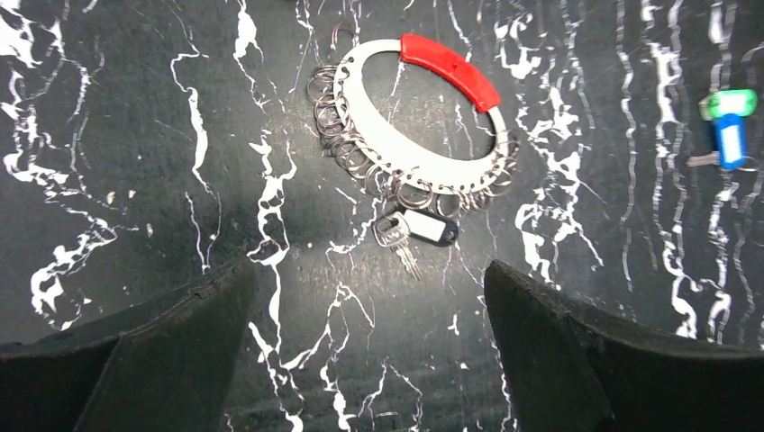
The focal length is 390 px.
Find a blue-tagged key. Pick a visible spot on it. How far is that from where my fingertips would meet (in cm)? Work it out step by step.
Where the fingertips would meet: pixel (368, 266), depth ~ 14.9 cm
Blue-tagged key: pixel (731, 134), depth ~ 32.1 cm
Ahead = object depth - fingertip depth = 32.1 - 14.9 = 17.2 cm
Right of the fingertips ~ 30.0 cm
Down from the fingertips ~ -8.9 cm
Distance = sqrt(ahead**2 + right**2 + down**2) = sqrt(17.2**2 + 30.0**2 + (-8.9)**2) = 35.7 cm
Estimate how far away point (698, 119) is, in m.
0.320
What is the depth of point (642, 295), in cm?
32.8
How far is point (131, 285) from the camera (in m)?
0.239
